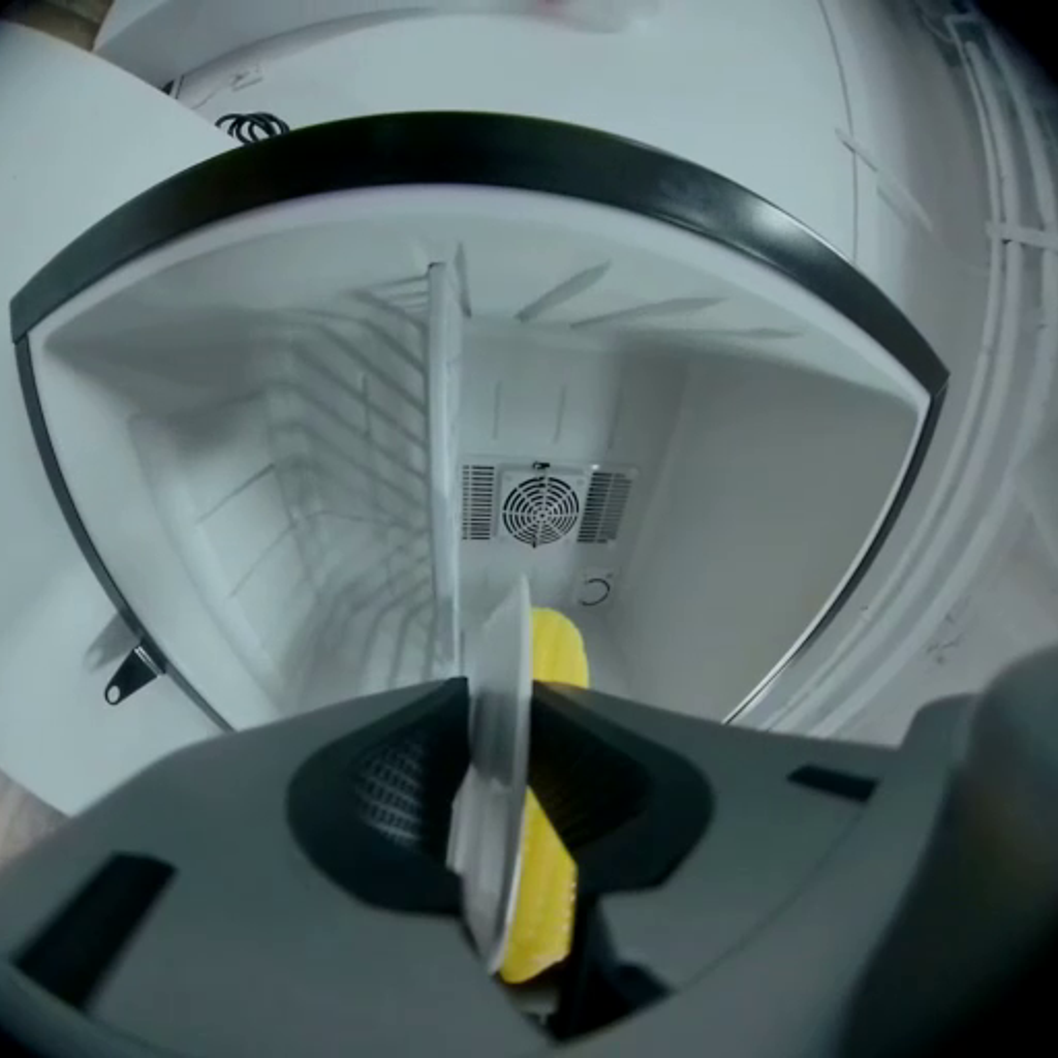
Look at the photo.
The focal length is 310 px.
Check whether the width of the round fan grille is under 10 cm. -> yes
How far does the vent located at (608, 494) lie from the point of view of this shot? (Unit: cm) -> 33.3 cm
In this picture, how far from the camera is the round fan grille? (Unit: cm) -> 32.8 cm
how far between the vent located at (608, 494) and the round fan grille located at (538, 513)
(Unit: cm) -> 8.2 cm
